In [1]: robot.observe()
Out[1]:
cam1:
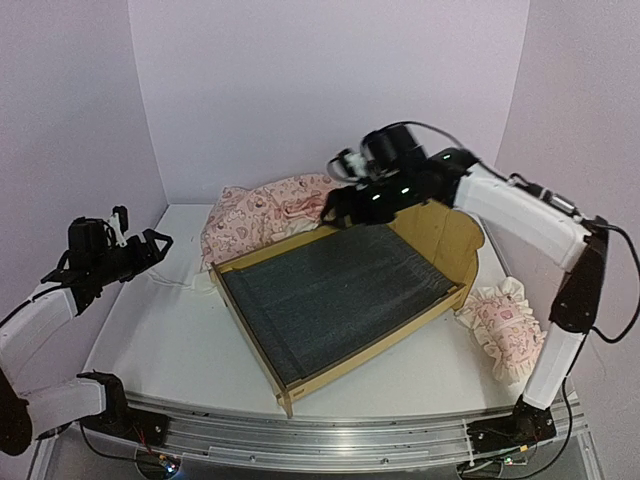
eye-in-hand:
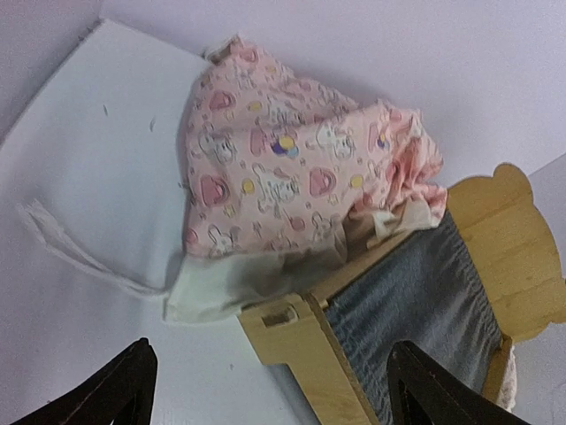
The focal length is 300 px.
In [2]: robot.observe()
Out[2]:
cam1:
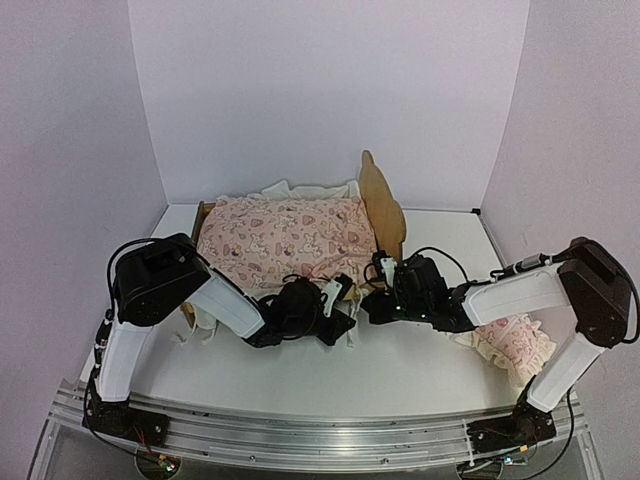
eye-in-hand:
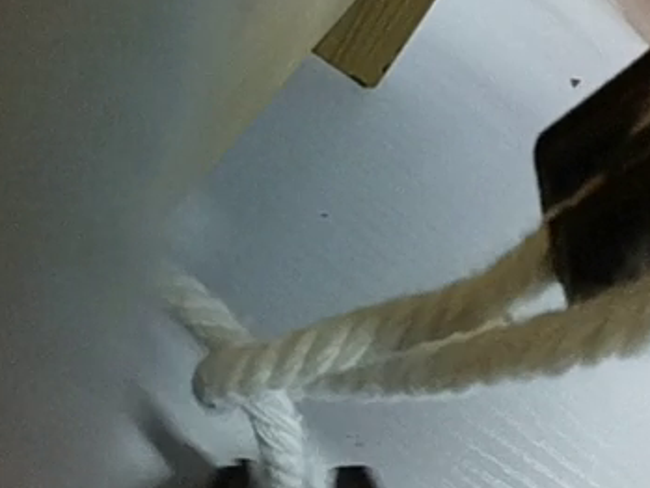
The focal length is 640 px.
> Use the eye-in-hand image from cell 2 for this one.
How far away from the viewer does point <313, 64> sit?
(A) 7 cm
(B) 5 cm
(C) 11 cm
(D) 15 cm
(D) 15 cm
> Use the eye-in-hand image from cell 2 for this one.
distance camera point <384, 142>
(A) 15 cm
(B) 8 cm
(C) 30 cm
(A) 15 cm
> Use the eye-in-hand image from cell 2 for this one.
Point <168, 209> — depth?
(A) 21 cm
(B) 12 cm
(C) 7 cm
(B) 12 cm
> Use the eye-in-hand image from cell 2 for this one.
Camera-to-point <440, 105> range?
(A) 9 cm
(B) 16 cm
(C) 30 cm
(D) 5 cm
(B) 16 cm
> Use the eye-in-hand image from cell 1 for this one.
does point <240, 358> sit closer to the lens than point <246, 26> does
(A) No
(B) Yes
(B) Yes
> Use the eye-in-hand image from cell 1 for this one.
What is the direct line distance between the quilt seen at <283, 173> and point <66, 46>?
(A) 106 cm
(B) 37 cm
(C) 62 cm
(B) 37 cm
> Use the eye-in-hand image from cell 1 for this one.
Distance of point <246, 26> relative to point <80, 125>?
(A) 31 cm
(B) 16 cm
(A) 31 cm
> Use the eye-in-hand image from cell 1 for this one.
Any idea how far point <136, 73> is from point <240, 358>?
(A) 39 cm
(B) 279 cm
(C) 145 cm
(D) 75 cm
(A) 39 cm
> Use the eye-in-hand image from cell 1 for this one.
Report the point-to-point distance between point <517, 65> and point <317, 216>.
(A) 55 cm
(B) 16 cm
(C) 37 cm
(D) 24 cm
(A) 55 cm
